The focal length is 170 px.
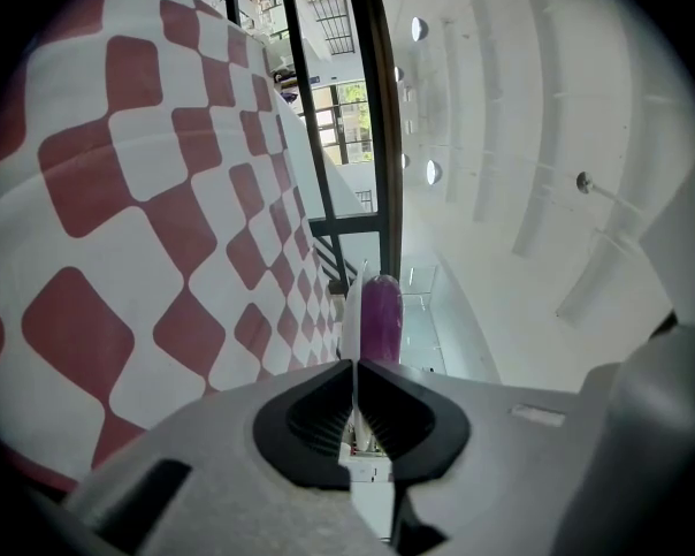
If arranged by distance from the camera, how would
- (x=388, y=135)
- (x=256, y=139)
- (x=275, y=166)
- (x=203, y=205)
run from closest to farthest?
(x=203, y=205) → (x=256, y=139) → (x=275, y=166) → (x=388, y=135)

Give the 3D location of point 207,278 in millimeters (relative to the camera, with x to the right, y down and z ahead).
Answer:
(-176, 0, 185)

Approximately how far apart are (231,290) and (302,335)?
269 millimetres

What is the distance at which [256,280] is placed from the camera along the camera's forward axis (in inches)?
11.21

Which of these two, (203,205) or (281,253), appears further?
(281,253)

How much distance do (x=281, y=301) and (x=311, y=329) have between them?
196 millimetres

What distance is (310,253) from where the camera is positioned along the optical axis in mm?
546

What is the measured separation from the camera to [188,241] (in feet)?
0.51

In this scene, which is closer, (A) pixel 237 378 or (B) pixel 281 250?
(A) pixel 237 378

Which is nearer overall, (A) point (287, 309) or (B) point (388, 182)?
(A) point (287, 309)

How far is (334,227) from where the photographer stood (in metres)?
0.64

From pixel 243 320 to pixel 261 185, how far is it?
0.826 ft

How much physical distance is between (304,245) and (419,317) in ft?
18.19

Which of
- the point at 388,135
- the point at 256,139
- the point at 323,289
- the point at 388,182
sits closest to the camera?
the point at 256,139

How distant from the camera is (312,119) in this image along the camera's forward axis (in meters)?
0.41

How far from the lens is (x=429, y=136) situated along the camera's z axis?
4670 mm

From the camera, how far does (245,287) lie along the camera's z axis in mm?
257

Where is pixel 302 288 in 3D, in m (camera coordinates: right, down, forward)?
(-0.127, 0.029, 0.477)

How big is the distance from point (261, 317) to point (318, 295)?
0.31m

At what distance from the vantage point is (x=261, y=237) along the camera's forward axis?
0.992 ft

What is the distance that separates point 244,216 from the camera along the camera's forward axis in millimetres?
255

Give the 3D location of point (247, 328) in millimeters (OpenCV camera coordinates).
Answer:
(-162, 82, 254)

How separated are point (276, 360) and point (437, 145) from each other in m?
6.84
